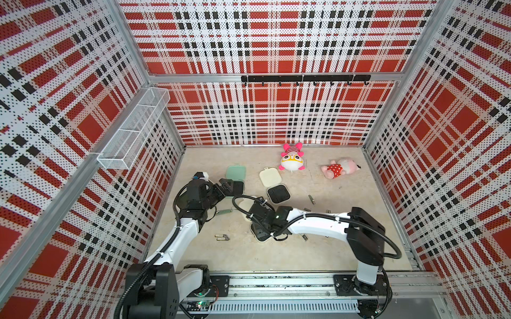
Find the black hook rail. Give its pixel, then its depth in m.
(279, 79), 0.900 m
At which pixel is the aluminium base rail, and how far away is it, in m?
(235, 295), 0.734 m
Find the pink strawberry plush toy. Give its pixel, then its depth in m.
(334, 170), 1.036 m
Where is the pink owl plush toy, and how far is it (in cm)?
(292, 159), 106.5 cm
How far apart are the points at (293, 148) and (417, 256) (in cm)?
77.3
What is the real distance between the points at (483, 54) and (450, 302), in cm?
85.8
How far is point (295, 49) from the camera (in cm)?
83.4
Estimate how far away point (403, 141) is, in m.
0.954
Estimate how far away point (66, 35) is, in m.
0.560
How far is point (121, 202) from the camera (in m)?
0.762
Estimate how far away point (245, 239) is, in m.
0.869
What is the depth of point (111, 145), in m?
0.667
